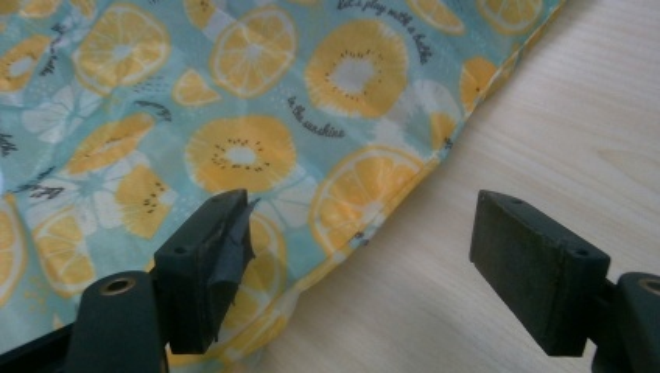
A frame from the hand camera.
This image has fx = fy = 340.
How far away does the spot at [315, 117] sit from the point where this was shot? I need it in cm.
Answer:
roughly 16.0 cm
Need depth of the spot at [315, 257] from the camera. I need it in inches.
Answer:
roughly 4.7 in
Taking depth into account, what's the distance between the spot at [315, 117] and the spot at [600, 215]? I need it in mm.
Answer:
roughly 130 mm
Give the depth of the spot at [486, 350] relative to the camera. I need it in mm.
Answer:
roughly 120 mm
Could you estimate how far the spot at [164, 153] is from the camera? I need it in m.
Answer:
roughly 0.156 m
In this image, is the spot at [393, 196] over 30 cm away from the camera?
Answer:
no
